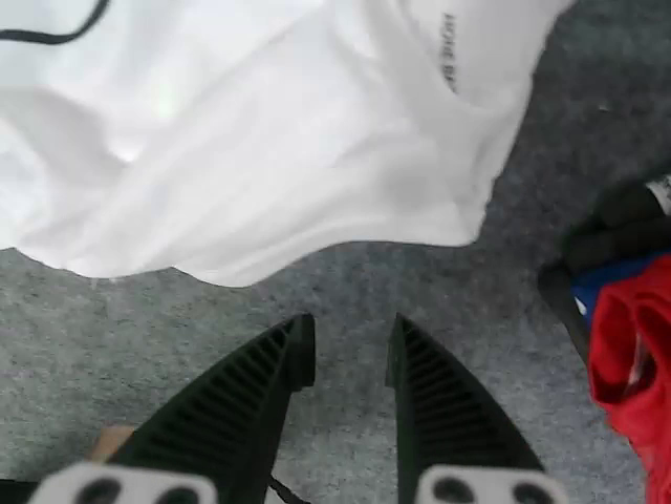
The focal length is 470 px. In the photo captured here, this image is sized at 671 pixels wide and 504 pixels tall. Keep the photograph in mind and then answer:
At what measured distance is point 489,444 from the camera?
0.279 feet

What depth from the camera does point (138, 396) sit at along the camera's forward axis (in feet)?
0.810

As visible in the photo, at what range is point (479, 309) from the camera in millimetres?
202

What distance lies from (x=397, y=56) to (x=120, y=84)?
9.7 centimetres

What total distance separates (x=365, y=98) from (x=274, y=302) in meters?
0.097

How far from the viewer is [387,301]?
205 mm

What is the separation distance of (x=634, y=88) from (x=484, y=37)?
54 millimetres

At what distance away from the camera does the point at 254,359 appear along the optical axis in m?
0.111

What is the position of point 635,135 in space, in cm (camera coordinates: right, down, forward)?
(10.0, -4.0, 16.3)

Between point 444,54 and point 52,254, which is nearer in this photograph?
point 444,54

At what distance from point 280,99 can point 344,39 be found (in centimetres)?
3.0

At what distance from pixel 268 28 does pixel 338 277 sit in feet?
0.320

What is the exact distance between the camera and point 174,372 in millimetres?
236

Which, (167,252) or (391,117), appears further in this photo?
(167,252)

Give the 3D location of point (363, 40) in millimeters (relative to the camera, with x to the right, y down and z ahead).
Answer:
(6, -68, 152)

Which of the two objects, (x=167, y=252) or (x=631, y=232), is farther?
(x=167, y=252)

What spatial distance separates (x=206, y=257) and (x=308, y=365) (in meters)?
0.094

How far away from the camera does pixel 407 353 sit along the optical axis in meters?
0.114

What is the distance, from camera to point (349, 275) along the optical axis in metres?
0.199

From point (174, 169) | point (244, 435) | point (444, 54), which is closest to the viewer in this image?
point (244, 435)

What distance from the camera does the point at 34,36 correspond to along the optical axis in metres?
0.160

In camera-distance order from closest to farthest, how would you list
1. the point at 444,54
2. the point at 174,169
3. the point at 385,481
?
the point at 444,54
the point at 174,169
the point at 385,481

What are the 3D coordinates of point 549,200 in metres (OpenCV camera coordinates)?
(0.076, -0.019, 0.176)
